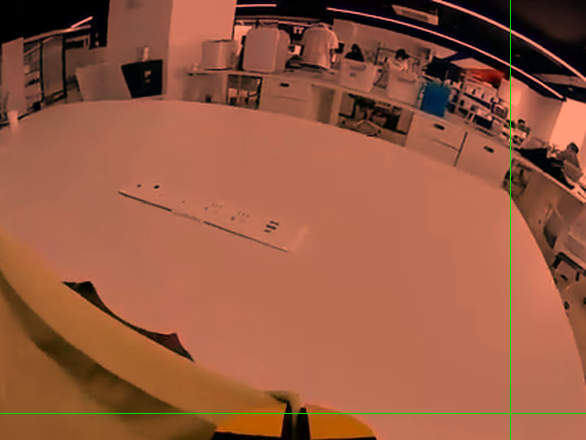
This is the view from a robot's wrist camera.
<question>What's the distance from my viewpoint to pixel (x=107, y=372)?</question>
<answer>15.1 centimetres.</answer>
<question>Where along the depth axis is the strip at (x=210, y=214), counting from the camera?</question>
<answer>36.4 centimetres.</answer>
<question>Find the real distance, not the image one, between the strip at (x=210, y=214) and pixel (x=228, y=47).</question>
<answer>232.5 centimetres.</answer>
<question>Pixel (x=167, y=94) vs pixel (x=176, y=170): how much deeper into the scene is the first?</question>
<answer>182.4 centimetres.</answer>
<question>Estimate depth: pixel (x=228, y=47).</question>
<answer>210.9 centimetres.</answer>
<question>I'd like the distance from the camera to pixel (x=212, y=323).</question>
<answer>22.6 centimetres.</answer>
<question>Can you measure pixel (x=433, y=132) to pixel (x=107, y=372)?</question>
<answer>214.3 centimetres.</answer>
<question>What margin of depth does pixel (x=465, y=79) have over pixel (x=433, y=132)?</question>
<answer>265.0 centimetres.</answer>
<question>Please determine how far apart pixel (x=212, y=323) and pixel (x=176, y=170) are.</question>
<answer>32.6 centimetres.</answer>
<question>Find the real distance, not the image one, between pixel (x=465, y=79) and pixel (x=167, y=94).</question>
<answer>519.9 centimetres.</answer>
